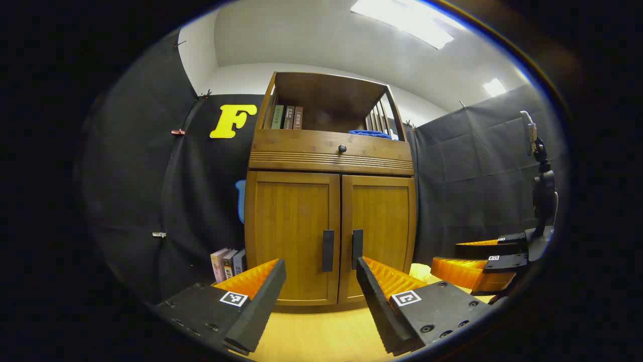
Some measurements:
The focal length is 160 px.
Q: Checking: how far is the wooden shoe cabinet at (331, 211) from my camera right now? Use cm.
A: That's 46.6 centimeters.
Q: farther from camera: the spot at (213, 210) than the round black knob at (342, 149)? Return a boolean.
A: true
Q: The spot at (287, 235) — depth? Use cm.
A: I'd say 43.8 centimeters.
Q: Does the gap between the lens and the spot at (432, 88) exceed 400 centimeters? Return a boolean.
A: false
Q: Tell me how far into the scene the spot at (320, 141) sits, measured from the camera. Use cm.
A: Roughly 50.0 centimeters from the viewpoint.
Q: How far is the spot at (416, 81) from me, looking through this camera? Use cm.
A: Close to 164.5 centimeters.
